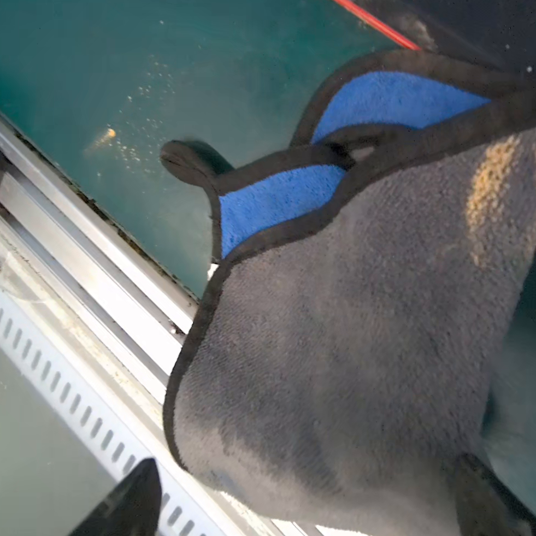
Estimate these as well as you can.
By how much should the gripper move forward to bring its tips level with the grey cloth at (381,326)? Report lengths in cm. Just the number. 4.5
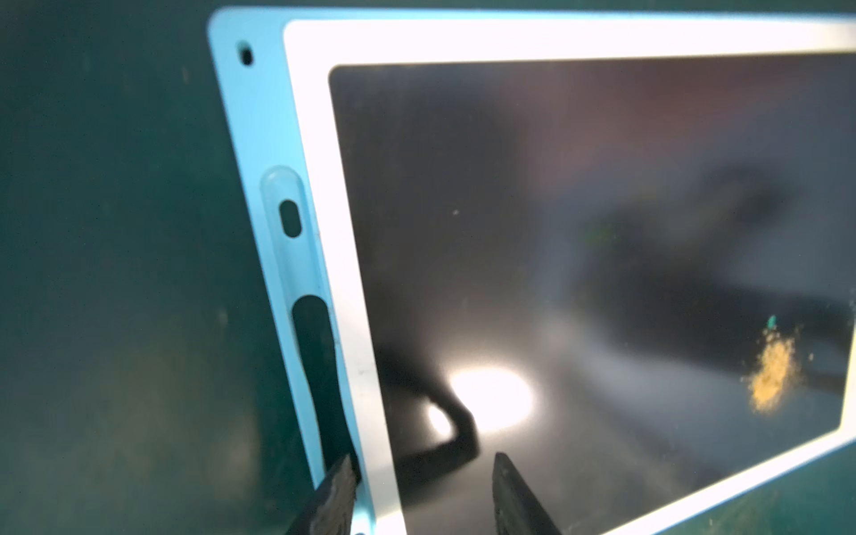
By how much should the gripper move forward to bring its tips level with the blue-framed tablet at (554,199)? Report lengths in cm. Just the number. 3.4
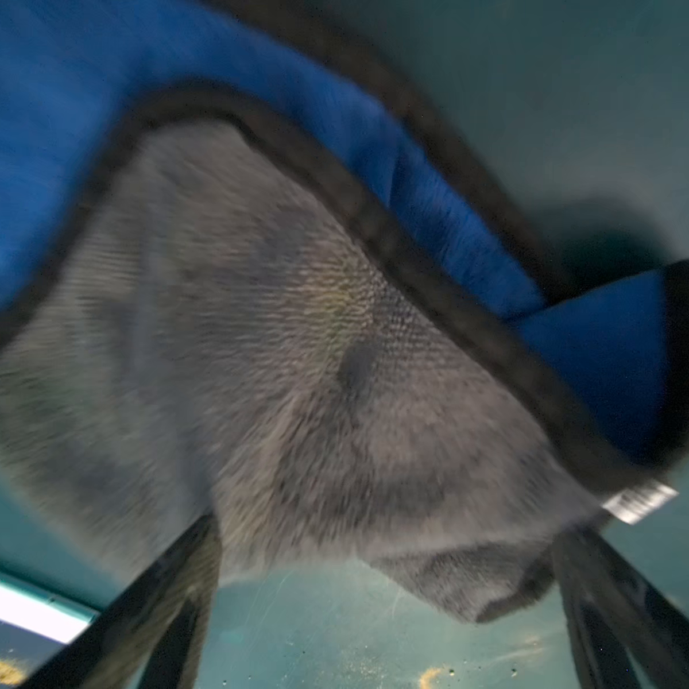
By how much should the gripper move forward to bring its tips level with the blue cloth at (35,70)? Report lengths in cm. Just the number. 5.5
